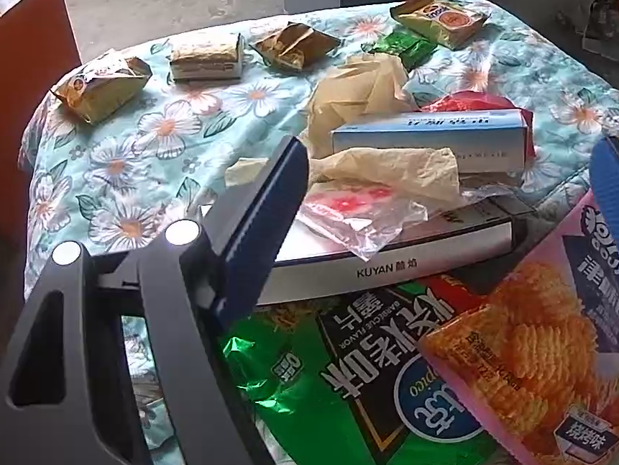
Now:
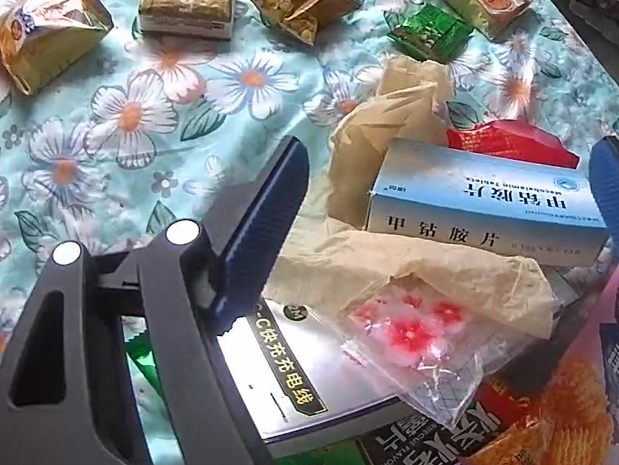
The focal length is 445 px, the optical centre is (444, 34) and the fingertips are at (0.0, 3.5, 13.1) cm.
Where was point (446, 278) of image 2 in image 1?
[372, 162]
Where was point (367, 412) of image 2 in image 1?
[313, 260]
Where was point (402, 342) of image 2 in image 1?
[337, 207]
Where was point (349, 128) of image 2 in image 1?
[321, 104]
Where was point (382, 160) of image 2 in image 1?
[347, 122]
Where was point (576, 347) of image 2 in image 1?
[536, 252]
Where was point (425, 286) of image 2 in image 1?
[362, 177]
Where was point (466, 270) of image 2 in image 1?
[386, 154]
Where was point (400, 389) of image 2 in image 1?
[337, 245]
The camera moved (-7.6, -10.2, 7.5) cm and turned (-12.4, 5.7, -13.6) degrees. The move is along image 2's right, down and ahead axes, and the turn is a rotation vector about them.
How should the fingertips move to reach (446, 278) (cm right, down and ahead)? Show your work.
In image 1: (372, 162)
Lens distortion: too large to triangulate
Depth by eye: about 17.6 cm
Right of the camera: about 0.1 cm
Down from the camera: about 10.8 cm
Offset = (right, down, depth) - fingertips = (0.1, 10.8, 17.6) - (0.0, 3.5, 13.1) = (0.1, 7.3, 4.5) cm
Between the fingers? no
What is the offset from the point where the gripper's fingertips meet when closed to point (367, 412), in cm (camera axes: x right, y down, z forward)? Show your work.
In image 1: (313, 260)
Lens distortion: too large to triangulate
Depth by eye: about 12.9 cm
Right of the camera: about -3.1 cm
Down from the camera: about 15.2 cm
Offset = (right, down, depth) - fingertips = (-3.1, 15.2, 12.9) - (0.0, 3.5, 13.1) = (-3.1, 11.7, -0.2) cm
Between the fingers? no
